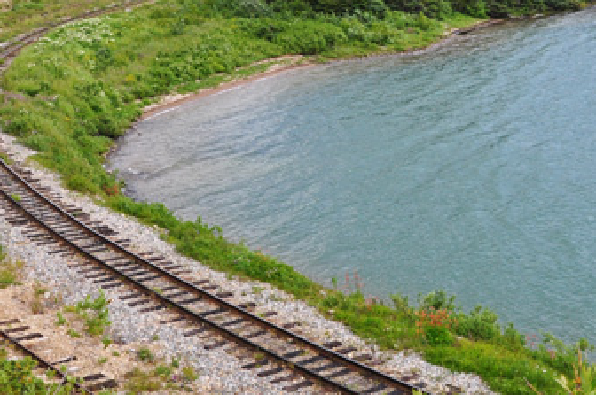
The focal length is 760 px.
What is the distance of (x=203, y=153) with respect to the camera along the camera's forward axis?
41.0m

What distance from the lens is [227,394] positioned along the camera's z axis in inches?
703

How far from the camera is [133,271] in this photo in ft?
80.0

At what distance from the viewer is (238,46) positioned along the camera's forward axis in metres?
62.7

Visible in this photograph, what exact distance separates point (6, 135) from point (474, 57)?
39.1 metres

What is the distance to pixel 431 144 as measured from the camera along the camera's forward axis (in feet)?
134

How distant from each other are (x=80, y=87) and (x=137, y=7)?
22952mm

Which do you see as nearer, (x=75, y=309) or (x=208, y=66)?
(x=75, y=309)

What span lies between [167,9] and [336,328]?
175ft

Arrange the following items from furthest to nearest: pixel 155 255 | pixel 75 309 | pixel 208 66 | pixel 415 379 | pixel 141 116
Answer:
1. pixel 208 66
2. pixel 141 116
3. pixel 155 255
4. pixel 75 309
5. pixel 415 379

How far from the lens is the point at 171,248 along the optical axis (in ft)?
88.4

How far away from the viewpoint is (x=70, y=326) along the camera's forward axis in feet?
69.7

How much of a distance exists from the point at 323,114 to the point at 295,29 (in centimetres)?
2308

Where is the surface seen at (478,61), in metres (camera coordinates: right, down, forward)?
(15.10, -11.44, 62.15)

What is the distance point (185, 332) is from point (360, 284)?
23.7 ft

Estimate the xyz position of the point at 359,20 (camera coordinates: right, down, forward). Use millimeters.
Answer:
(6021, -17211, 73072)

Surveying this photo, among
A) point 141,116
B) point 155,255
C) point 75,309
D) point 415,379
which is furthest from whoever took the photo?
point 141,116

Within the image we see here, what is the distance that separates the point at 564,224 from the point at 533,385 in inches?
543

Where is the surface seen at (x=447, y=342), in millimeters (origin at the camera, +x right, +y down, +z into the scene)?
(3956, 3791, 19915)

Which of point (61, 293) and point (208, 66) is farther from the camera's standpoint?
point (208, 66)

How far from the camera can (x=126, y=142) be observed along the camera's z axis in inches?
1714

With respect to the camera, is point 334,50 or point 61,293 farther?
point 334,50

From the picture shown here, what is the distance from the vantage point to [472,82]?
54.6m
